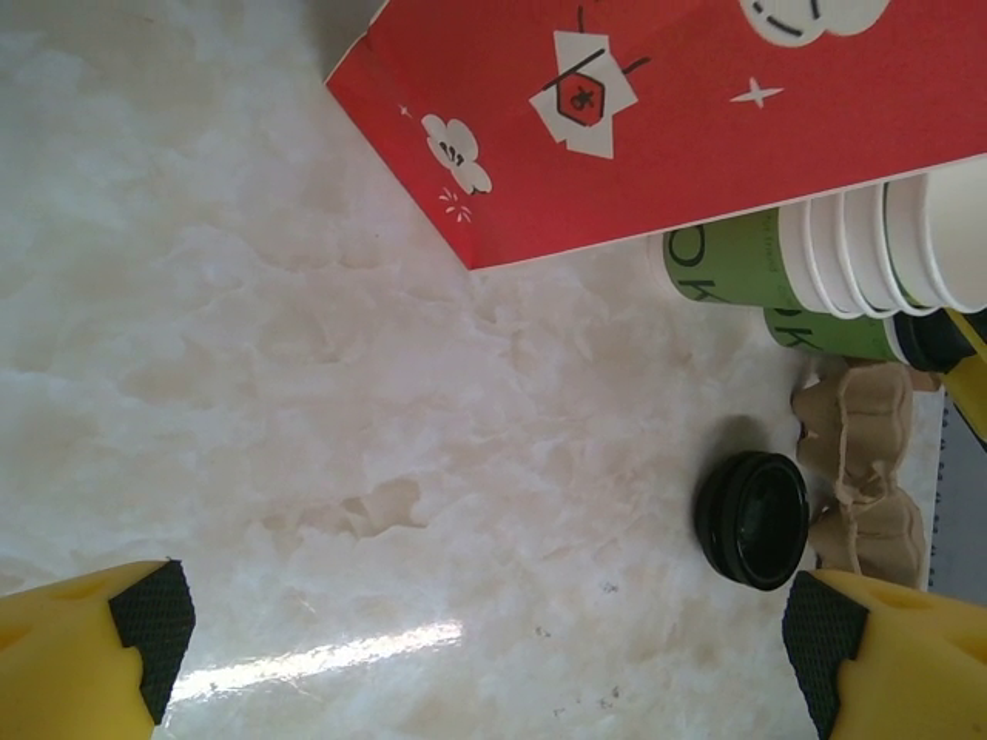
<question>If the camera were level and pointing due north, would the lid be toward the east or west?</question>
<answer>east</answer>
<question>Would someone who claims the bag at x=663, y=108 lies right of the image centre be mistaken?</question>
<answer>no</answer>
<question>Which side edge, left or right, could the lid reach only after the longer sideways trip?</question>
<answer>left</answer>
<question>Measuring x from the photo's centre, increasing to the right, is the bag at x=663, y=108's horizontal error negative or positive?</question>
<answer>positive</answer>
